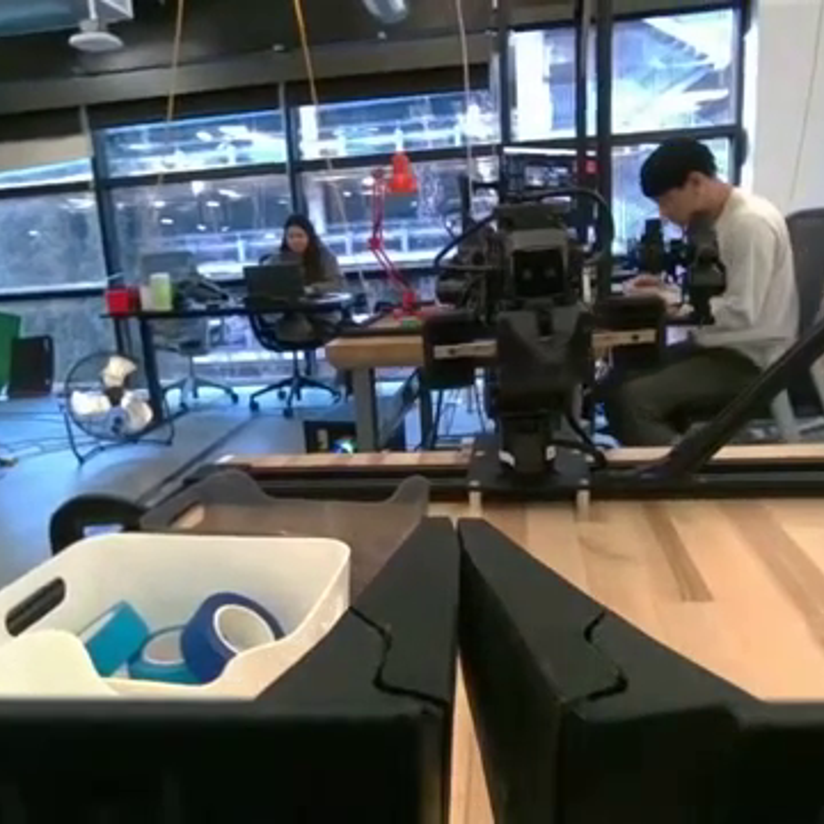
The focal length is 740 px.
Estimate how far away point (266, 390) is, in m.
4.670
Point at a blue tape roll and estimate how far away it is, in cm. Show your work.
Location: (230, 628)
Edges: (183, 655), (261, 606)
Apparent span = √((261 − 183)² + (655 − 606)²) = 92 px
True span ≈ 5.6 cm
Distance = focal length × true span / apparent span = 740 × 5.6 / 92 = 45.0 cm
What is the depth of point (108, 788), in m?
0.036
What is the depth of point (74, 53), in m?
4.522
